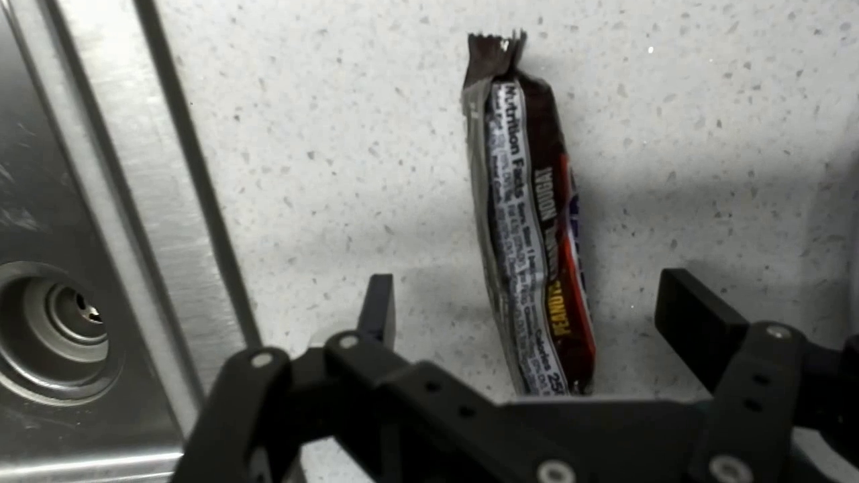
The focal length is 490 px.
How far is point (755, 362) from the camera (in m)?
0.095
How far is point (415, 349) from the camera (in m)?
0.192
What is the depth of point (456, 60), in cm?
15.7
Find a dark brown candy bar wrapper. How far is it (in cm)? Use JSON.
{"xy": [523, 186], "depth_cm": 14.3}
